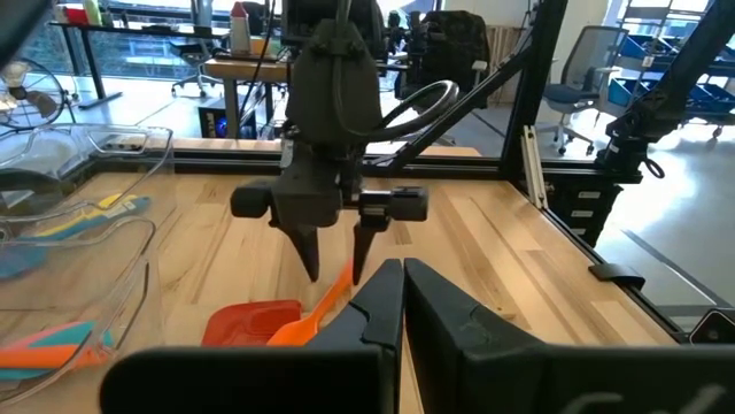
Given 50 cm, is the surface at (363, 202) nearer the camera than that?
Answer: Yes.
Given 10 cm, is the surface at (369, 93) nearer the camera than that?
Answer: No.
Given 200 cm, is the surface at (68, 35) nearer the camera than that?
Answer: No.
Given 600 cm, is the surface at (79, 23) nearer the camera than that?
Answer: Yes.
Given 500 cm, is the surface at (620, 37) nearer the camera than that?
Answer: Yes.
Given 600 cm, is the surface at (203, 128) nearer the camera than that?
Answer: Yes.
